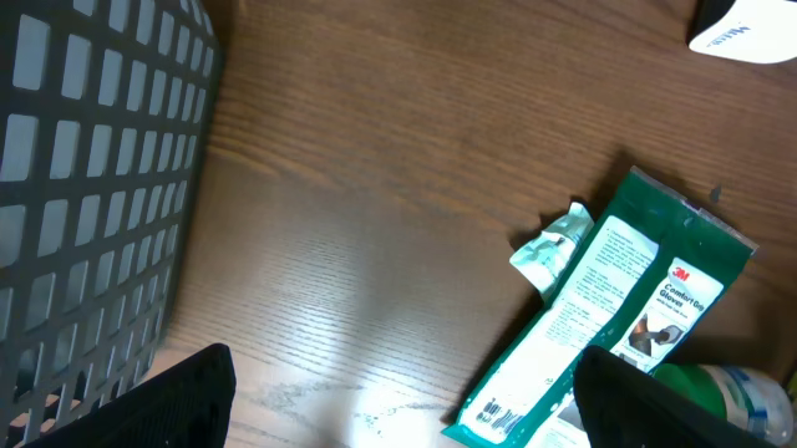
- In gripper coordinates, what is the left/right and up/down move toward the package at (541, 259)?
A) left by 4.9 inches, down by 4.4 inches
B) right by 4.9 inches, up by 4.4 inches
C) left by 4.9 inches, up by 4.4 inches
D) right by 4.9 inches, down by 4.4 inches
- D
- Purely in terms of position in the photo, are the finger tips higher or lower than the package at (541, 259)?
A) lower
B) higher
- A
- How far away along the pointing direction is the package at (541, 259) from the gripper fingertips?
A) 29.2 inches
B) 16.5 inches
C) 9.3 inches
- C
